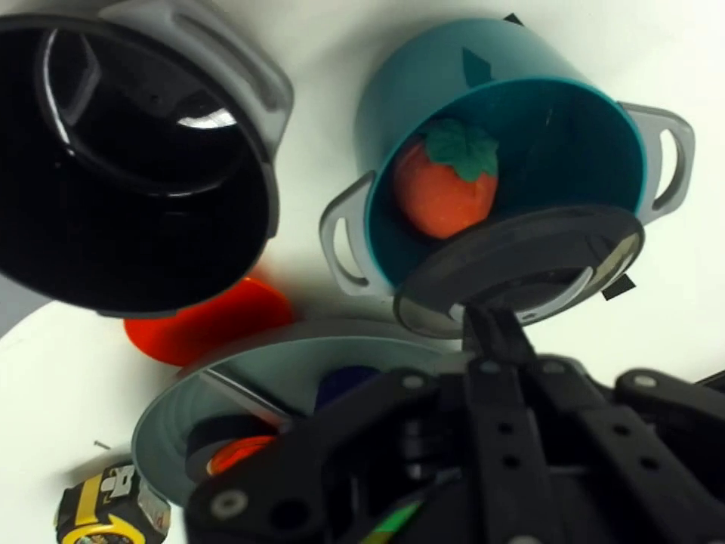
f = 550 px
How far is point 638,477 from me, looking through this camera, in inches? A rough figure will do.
3

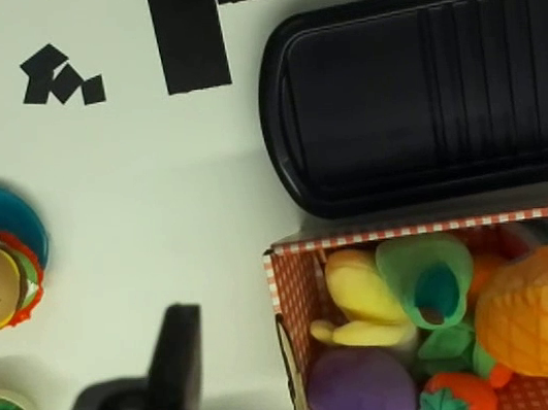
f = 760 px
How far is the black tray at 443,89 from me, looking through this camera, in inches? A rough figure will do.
23

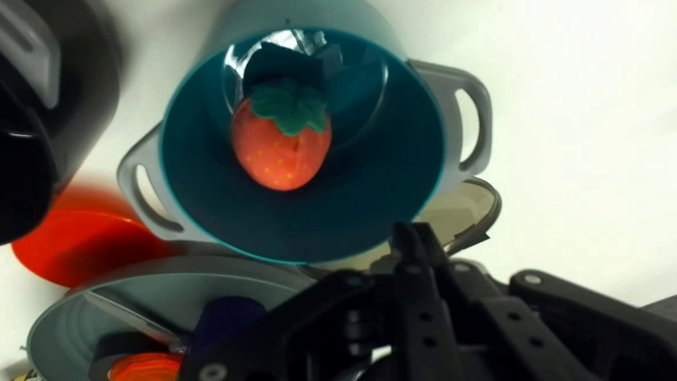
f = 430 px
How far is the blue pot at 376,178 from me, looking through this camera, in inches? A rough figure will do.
9

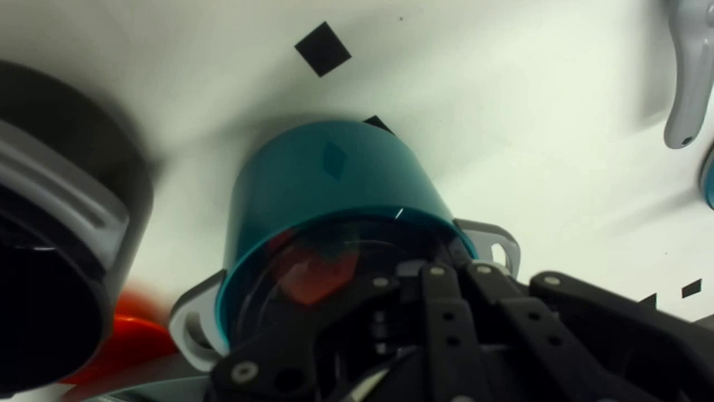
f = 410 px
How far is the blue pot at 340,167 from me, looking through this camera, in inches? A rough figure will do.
7

